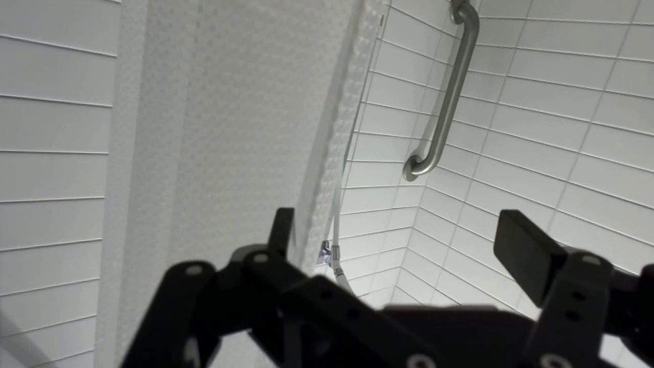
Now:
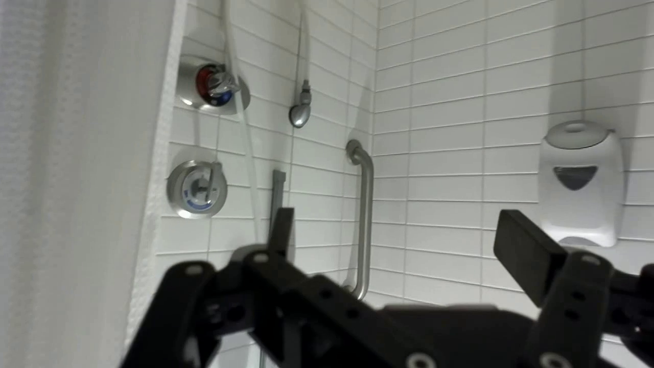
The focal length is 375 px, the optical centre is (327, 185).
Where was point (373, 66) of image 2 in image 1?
out of view
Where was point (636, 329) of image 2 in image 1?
on the gripper
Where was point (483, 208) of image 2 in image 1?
[600, 99]
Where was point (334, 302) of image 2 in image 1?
on the gripper
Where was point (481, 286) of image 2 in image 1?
[565, 184]
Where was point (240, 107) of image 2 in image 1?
out of view
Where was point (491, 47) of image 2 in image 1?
out of view
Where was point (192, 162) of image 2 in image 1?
out of view
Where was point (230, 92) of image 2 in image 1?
out of view
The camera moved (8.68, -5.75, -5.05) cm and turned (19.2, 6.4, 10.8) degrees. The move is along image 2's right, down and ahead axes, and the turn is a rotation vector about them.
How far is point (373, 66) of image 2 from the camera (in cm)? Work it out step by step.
Match in image 1: out of view, so can't triangulate
Estimated depth ≈ 129.5 cm
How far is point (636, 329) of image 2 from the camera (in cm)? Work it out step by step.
Match in image 1: it moves with the camera, so can't triangulate
Estimated depth ≈ 11.4 cm
